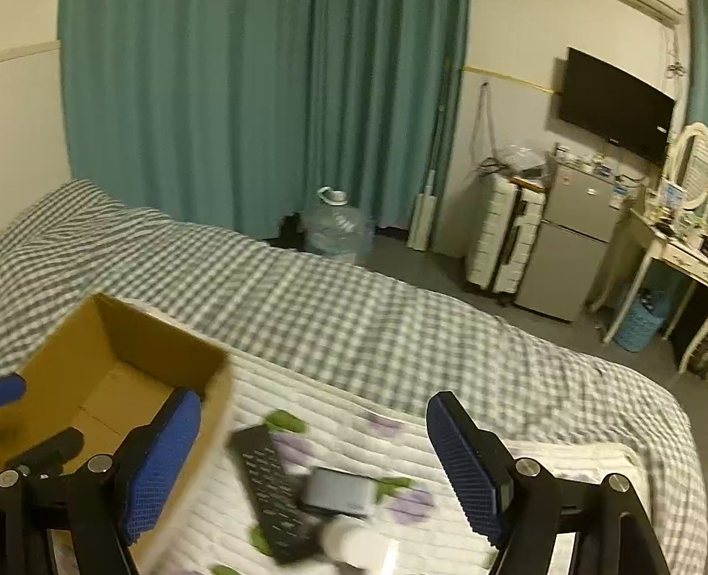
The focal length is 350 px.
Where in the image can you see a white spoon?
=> no white spoon visible
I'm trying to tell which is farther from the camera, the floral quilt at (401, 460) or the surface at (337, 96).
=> surface at (337, 96)
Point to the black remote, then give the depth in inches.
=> (272, 492), 11.2 inches
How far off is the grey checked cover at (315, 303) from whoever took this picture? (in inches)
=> 18.7
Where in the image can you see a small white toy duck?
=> not in this picture
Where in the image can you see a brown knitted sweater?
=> not in this picture
